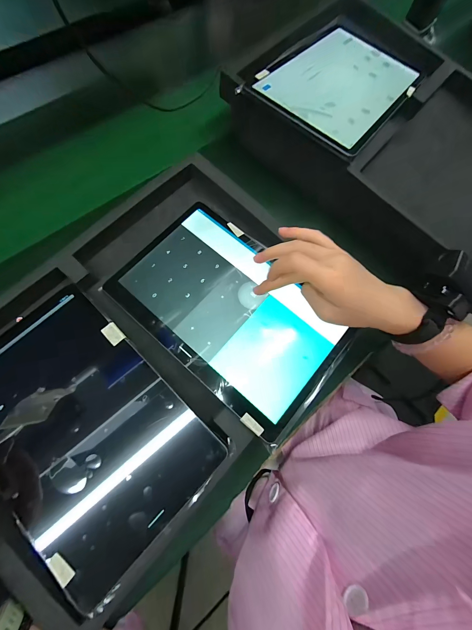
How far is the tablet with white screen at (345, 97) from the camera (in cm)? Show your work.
Edge pixels: (263, 69), (362, 138)
Real size ~ 16.7 cm
Size in pixels = sqrt((362 - 263)**2 + (138 - 69)**2) = 121 px
Focal length ~ 250 px
Distance from the camera = focal length * real size / size in pixels = 250 * 16.7 / 121 = 34.5 cm
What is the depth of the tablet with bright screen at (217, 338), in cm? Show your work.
Edge pixels: (159, 239), (317, 391)
Real size ~ 25.3 cm
Size in pixels = sqrt((317 - 159)**2 + (391 - 239)**2) = 219 px
Distance from the camera = focal length * real size / size in pixels = 250 * 25.3 / 219 = 28.9 cm
